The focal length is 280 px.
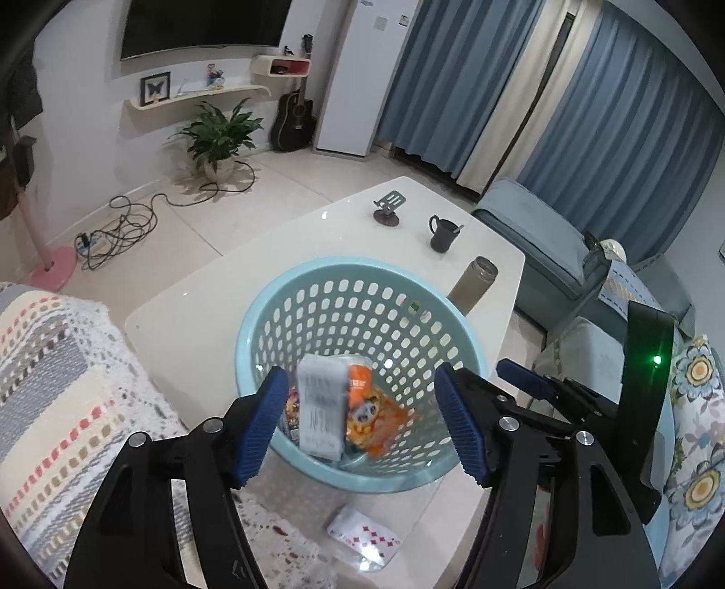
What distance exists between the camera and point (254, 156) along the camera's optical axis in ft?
6.138

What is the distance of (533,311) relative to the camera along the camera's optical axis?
136.7 cm

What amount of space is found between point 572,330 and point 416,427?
1.098 metres

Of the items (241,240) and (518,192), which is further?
(518,192)

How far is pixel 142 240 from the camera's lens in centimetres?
107.0

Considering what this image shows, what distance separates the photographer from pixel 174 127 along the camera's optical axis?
1.168 m

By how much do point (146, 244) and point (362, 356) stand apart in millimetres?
1281

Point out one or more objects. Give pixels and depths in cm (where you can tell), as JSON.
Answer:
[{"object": "patterned sofa cover", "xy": [54, 385]}, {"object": "orange paper cup", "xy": [362, 390], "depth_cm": 38.5}, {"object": "white printed carton", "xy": [321, 408]}, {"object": "light blue perforated basket", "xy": [362, 290], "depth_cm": 38.2}]

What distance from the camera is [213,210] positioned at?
1346 millimetres

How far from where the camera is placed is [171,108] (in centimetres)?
105.1

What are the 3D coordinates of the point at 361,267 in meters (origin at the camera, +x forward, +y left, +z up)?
(0.354, 0.000, 0.042)

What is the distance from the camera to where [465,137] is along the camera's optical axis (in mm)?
1977

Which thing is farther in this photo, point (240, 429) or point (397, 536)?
point (397, 536)

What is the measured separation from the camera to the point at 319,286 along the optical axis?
35.0cm

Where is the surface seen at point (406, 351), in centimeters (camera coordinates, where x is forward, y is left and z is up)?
(41.9, -6.9, -7.9)

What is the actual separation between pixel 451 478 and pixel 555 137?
2403mm

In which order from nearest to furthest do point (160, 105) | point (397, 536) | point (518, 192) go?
point (397, 536) → point (160, 105) → point (518, 192)

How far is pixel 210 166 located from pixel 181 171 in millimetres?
289
